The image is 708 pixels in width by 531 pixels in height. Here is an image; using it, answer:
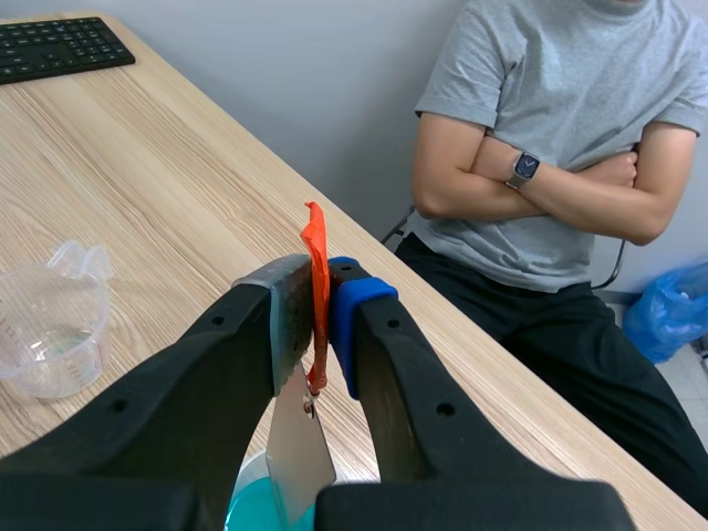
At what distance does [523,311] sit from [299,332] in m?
0.79

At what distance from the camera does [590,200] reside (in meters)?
0.70

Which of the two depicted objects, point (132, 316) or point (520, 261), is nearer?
point (132, 316)

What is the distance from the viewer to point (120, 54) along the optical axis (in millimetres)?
670

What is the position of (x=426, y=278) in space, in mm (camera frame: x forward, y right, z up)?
(830, 125, -28)

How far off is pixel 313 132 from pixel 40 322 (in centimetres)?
71.5

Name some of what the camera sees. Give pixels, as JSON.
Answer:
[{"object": "strip", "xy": [297, 448]}, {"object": "orange tag", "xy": [315, 249]}, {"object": "blue beaker", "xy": [249, 503]}]

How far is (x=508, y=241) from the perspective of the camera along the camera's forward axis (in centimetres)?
79.3

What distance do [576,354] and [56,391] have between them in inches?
30.06

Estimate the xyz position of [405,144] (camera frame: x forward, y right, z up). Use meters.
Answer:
(1.024, 0.105, 0.281)

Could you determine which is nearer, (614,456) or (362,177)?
(614,456)

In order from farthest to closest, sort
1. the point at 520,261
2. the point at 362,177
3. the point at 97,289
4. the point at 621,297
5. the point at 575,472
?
the point at 621,297 → the point at 362,177 → the point at 520,261 → the point at 575,472 → the point at 97,289

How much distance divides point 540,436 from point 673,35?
647 mm

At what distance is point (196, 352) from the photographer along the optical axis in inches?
2.99

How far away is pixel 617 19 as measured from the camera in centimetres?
65.6

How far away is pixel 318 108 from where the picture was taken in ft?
3.07

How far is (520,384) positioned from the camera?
522 millimetres

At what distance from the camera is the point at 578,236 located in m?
0.81
